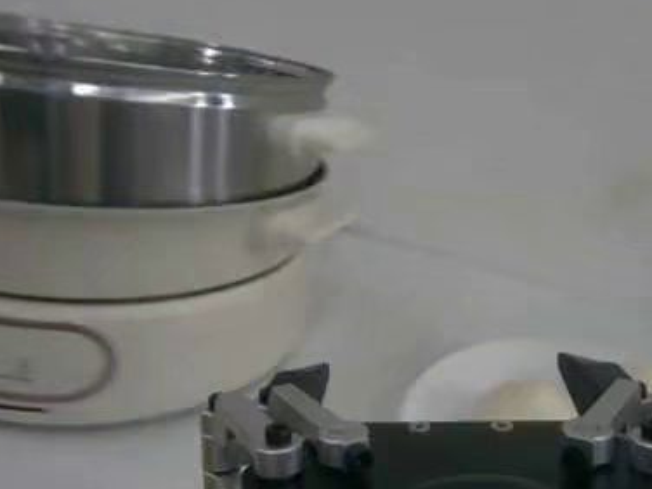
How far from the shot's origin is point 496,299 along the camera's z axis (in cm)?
65.2

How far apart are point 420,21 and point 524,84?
0.144 metres

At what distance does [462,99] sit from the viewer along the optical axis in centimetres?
63.3

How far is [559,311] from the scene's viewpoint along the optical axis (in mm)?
632

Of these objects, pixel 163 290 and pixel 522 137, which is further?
pixel 522 137

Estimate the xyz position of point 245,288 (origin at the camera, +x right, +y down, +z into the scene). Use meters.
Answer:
(-0.045, 0.026, 0.345)

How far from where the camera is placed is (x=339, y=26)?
700 millimetres

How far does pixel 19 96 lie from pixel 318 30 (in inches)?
20.01

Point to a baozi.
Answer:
(519, 399)

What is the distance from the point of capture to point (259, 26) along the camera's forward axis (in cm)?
74.8

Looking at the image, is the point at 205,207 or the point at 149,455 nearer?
the point at 205,207

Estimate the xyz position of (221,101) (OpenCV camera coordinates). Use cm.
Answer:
(-4.9, -6.9, 28.6)

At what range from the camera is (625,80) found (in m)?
0.554

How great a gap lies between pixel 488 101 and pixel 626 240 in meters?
0.220

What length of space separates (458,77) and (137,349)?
1.539 feet

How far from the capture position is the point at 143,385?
0.332 metres

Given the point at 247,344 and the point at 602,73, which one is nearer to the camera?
the point at 247,344

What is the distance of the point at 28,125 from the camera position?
0.879ft
